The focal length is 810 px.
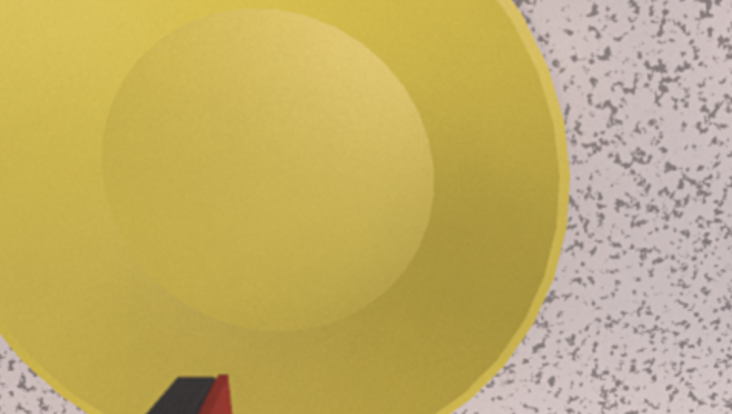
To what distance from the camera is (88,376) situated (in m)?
0.255

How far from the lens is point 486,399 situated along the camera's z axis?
270 mm

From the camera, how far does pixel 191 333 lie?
264mm

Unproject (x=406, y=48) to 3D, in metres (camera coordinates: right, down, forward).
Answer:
(0.012, -0.045, 0.234)

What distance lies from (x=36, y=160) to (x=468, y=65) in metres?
0.128

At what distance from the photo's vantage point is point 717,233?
0.813ft

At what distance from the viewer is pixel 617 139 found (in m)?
0.243

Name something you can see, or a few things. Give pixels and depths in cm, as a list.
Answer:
- plate (251, 162): 25.0 cm

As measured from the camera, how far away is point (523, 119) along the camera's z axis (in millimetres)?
224

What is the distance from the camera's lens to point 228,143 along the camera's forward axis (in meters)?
0.250

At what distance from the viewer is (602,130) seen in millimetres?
243

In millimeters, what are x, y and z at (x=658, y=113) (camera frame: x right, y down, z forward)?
(89, -29, 240)
